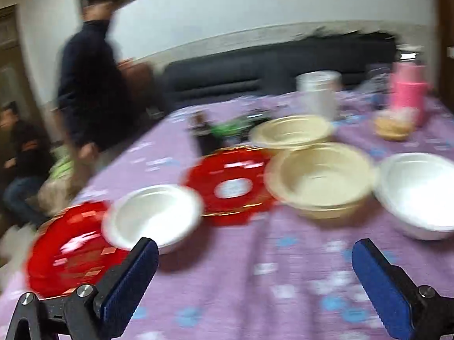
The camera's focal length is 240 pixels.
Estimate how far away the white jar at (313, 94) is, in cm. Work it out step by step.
Real span ≈ 8.1 cm
Endpoints: (300, 93), (336, 96)
Span in pixels = √((336 − 300)² + (96 − 93)²) = 36 px
Depth = focal length × real span / span in pixels = 240 × 8.1 / 36 = 54.0 cm
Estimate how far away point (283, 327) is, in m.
0.191
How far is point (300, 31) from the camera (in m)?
1.490
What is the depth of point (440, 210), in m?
0.254
